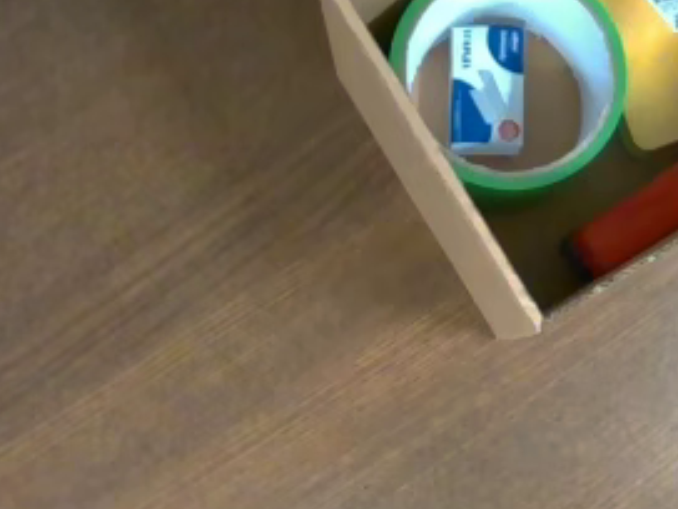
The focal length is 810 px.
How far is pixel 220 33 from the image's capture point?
36.2 cm

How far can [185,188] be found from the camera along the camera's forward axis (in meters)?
0.355

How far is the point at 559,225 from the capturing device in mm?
334

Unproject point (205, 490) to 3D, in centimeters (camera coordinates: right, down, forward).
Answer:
(-5.4, 9.7, 33.8)

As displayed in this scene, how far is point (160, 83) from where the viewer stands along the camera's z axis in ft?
1.187

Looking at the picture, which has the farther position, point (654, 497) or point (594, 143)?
point (654, 497)

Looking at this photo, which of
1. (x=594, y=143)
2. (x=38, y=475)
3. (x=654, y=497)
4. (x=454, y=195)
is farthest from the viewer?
(x=38, y=475)

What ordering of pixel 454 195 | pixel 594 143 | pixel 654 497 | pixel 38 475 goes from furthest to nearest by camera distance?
pixel 38 475 > pixel 654 497 > pixel 594 143 > pixel 454 195

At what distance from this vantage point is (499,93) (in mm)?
329

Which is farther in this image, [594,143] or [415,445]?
[415,445]

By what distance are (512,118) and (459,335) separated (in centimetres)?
9.2

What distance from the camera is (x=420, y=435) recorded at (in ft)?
1.093

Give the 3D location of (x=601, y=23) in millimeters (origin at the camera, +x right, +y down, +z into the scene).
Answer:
(98, -86, 294)

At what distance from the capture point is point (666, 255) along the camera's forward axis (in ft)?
1.090

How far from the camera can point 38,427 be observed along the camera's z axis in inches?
13.70

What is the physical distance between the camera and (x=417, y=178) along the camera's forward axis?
0.297 metres

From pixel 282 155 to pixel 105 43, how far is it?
0.302ft

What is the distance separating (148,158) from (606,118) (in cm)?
19.2

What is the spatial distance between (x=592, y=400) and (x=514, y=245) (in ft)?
0.238

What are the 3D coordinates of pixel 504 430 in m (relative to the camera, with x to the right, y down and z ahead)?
(0.069, 0.073, 0.330)

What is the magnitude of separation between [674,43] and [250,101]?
181 millimetres

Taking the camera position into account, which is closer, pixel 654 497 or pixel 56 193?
pixel 654 497

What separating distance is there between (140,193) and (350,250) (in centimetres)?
9.2
